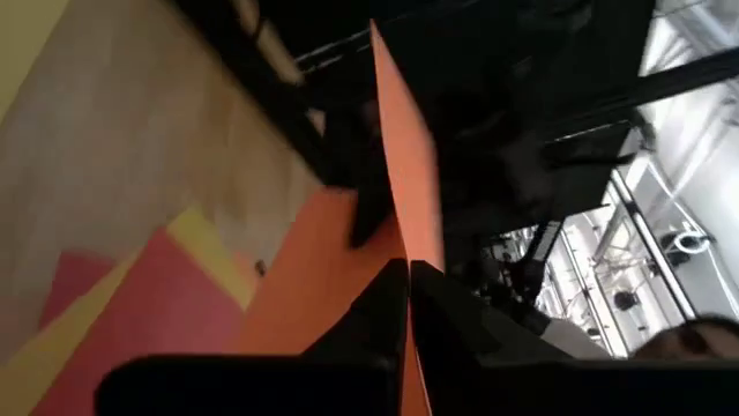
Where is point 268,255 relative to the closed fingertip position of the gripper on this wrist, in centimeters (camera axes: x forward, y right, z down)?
(30.1, -12.4, 3.0)

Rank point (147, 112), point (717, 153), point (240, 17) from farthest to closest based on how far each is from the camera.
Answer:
point (717, 153)
point (240, 17)
point (147, 112)

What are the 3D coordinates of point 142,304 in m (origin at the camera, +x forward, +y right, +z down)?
(0.247, -0.153, 0.062)

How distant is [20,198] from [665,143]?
13.643 feet

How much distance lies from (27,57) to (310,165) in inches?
15.16

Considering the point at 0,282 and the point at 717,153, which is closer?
the point at 0,282

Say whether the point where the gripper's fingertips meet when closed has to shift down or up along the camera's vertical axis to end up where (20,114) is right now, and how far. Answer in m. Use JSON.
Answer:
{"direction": "up", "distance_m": 0.072}

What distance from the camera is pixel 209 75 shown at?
0.391 meters

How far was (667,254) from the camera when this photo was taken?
320.8cm

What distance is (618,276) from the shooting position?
3678 mm

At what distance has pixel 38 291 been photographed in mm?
191

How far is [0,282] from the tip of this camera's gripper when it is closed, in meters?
0.201

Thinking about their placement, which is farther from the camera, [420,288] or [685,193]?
[685,193]

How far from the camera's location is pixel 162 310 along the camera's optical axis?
260 mm

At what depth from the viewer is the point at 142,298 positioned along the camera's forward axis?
248mm

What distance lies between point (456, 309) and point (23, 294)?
0.222 meters

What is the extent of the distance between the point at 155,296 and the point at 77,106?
13.3 cm

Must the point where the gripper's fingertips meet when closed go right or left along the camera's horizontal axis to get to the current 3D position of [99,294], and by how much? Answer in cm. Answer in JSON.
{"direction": "left", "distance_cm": 17.3}

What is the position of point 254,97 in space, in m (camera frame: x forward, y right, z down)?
(0.463, -0.146, -0.142)

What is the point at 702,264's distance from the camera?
116.83 inches

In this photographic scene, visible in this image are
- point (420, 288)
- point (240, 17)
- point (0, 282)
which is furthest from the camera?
point (240, 17)

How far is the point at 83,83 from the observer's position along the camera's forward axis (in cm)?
24.7

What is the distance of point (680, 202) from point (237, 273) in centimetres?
389.3

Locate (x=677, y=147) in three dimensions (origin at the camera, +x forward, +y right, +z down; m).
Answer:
(3.138, 2.587, -0.546)

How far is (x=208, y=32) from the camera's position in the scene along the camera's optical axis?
1.291ft

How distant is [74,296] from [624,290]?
172.45 inches

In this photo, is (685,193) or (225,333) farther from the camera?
(685,193)
